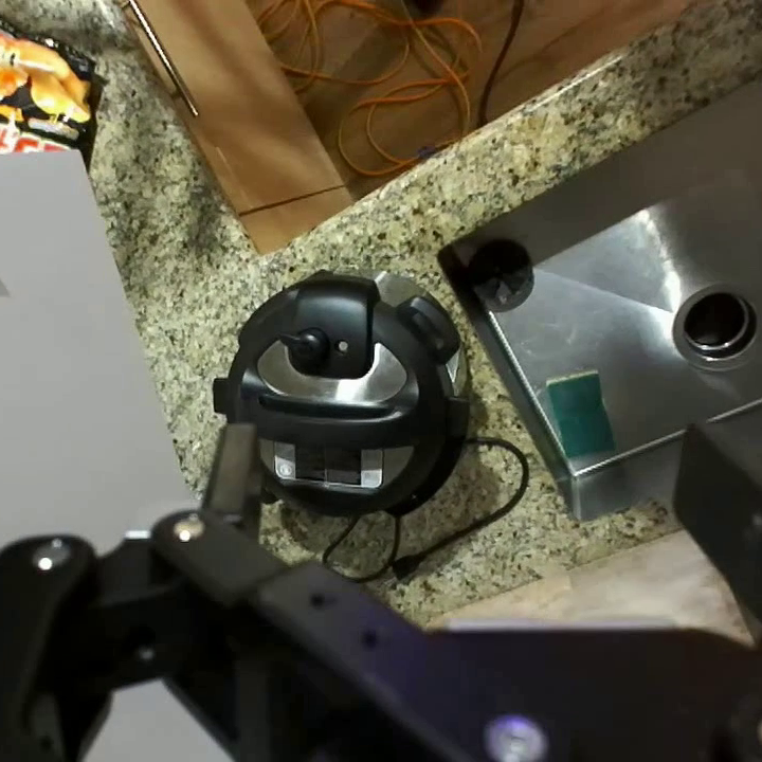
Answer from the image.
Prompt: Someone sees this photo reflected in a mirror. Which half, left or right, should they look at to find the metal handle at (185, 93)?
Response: right

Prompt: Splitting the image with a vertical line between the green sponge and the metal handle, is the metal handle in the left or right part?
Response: left

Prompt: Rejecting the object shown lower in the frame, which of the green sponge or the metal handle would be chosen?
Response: the metal handle

